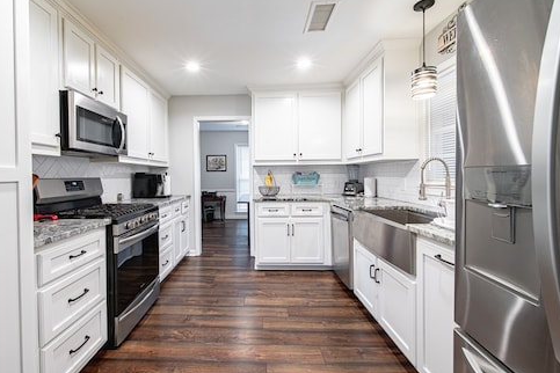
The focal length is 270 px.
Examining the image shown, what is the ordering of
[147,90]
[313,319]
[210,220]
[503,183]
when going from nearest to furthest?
[503,183], [313,319], [147,90], [210,220]

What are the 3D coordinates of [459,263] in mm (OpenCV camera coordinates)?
(620, 269, 1070)

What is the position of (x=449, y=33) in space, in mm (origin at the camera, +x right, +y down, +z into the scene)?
(1286, -1201, 2283)

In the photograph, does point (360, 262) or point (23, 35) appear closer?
point (23, 35)

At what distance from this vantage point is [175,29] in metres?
2.17

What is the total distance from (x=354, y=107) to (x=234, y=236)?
3.26 m

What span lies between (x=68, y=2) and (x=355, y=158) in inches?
124

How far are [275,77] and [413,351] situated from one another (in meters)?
2.99

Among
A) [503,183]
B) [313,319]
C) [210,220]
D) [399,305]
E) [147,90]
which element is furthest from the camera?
[210,220]

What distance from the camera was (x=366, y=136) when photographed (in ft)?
10.5

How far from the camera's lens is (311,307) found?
258cm

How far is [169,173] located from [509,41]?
3.96 m

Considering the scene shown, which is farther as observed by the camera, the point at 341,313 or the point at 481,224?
the point at 341,313

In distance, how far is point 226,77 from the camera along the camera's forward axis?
334cm

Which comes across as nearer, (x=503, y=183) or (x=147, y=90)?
(x=503, y=183)

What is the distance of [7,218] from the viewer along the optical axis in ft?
2.89

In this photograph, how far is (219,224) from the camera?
6.68m

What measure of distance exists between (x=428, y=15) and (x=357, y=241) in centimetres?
197

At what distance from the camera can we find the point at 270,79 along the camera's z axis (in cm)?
349

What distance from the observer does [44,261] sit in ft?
3.95

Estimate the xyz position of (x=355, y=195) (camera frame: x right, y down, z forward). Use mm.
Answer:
(964, 106, 3842)

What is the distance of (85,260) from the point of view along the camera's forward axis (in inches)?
59.7

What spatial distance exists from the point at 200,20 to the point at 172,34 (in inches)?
13.9
